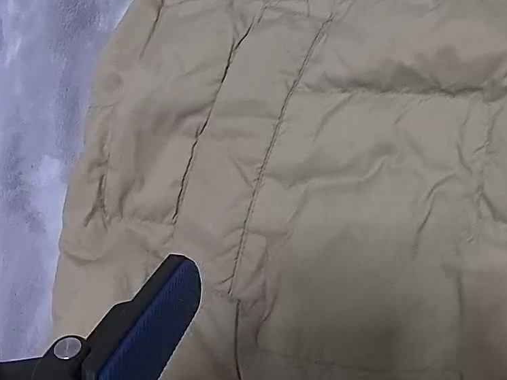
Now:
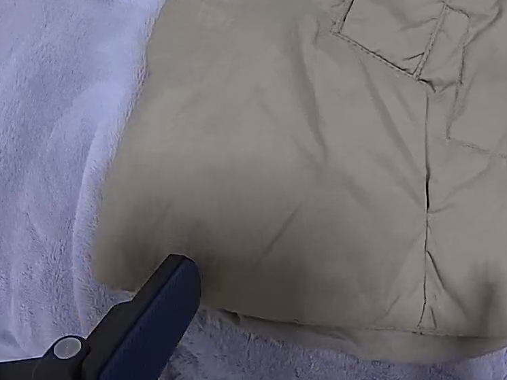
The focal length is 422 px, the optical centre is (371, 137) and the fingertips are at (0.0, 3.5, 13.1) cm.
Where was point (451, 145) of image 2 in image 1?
[257, 351]
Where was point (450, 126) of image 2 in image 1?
[257, 334]
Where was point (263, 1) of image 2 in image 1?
[113, 250]
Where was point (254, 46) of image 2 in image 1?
[106, 291]
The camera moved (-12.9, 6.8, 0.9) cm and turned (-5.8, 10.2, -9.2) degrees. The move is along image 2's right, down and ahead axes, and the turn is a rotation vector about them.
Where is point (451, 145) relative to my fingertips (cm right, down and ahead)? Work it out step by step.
Same point in image 1: (257, 351)
Lens distortion: noticeable, but triangulation still works here
Without the rotation = (257, 351) rotated by (5.8, -10.2, 9.2) degrees = (147, 286)
Shift in x = 147 - 451 = -304 px
Pixels from centre = 147 - 371 = -224 px
Depth = (focal length * move right - pixels from centre * move ahead) / shift = (422 * (-12.9) - (-224) * 0.9) / (-304) = (-5443.8 - (-201.6)) / (-304) = -5242.2 / (-304) = 17.2 cm
Right of the camera = (x - centre x) * depth / focal length = (451 - 371) * 17.2 / 422 = 3.3 cm
Down from the camera = (y - centre y) * depth / focal length = (145 - 137) * 17.2 / 422 = 0.3 cm
Offset = (right, down, depth) - fingertips = (3.3, 0.3, 17.2) - (0.0, 3.5, 13.1) = (3.3, -3.2, 4.1) cm
Is that point where the fingertips would close? no
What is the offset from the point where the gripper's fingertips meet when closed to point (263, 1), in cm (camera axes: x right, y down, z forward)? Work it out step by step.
Same point in image 1: (113, 250)
Lens distortion: too large to triangulate
Depth by eye ~ 15.3 cm
Right of the camera ~ -4.1 cm
Down from the camera ~ -5.2 cm
Offset = (right, down, depth) - fingertips = (-4.1, -5.2, 15.3) - (0.0, 3.5, 13.1) = (-4.1, -8.7, 2.2) cm
Is that point where the fingertips would close? no
